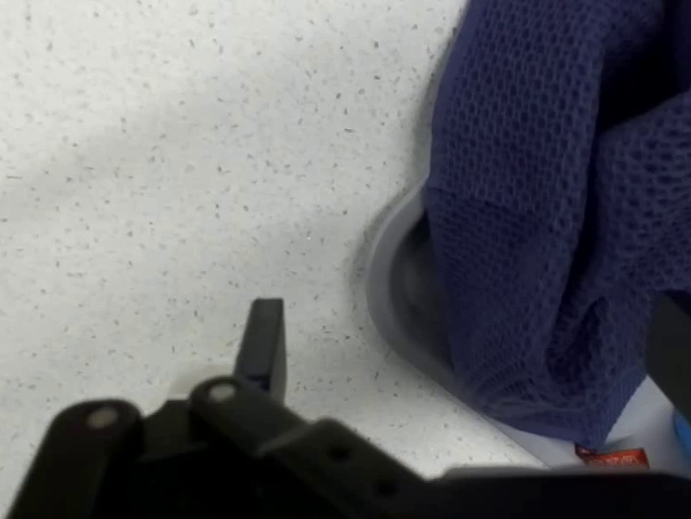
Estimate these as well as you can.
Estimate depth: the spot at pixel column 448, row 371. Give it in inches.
13.2 in.

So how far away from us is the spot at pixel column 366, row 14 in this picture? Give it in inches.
11.0 in.

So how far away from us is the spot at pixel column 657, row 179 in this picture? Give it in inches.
8.8 in.

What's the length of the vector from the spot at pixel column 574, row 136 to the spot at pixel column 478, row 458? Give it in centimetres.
22.0 cm.

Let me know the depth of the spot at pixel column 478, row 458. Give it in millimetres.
387 mm.

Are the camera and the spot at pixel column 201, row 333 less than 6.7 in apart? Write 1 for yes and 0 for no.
0

